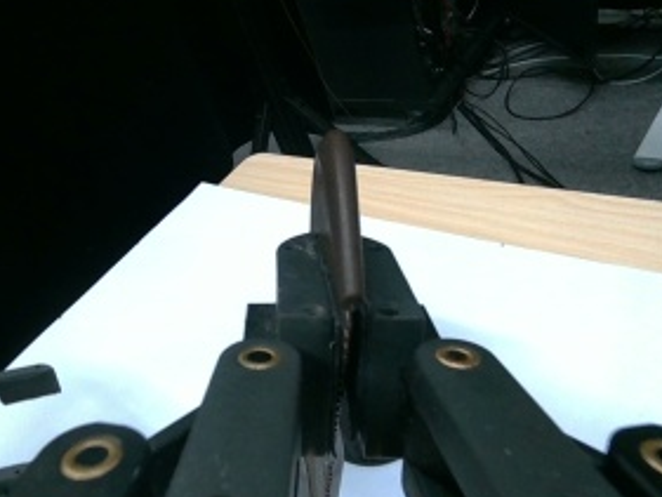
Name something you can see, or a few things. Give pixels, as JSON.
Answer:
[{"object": "comb", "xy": [338, 217]}]

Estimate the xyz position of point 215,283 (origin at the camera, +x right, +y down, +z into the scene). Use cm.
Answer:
(-11.8, 3.6, 51.1)

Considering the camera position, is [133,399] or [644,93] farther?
[644,93]

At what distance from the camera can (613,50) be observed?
5.680ft

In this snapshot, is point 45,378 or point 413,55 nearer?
point 45,378

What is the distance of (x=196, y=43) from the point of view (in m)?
1.505

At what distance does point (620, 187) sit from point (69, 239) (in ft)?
4.550

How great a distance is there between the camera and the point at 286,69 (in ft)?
5.192

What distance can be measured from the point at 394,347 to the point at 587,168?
148.9cm

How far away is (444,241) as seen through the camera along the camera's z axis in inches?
17.97

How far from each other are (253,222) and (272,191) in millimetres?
85

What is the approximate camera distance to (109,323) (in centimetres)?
51.4

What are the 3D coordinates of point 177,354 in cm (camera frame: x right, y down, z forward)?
(-14.0, 9.7, 45.5)

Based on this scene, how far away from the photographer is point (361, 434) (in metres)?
0.086

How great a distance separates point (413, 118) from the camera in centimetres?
177.5

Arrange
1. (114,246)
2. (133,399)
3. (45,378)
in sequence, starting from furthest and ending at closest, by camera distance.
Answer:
1. (114,246)
2. (133,399)
3. (45,378)

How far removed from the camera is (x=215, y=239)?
0.567 m

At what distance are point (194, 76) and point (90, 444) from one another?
1594 millimetres
